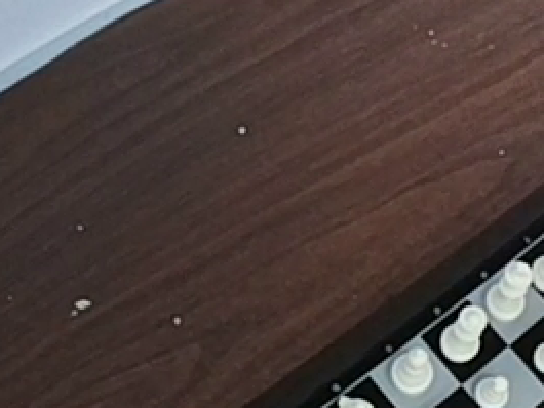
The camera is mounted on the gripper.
* **viewer distance to pixel (284, 318):** 353 mm
* **depth of pixel (284, 222):** 381 mm
* **camera-to-pixel (200, 68) distance:** 441 mm
* **pixel (93, 392) distance from lens:** 341 mm
* **pixel (171, 173) to pixel (284, 318) straight line:** 113 mm
* **estimated depth of pixel (393, 339):** 336 mm
* **pixel (171, 173) depth estimate:** 402 mm
* **pixel (50, 251) distance from lens:** 384 mm
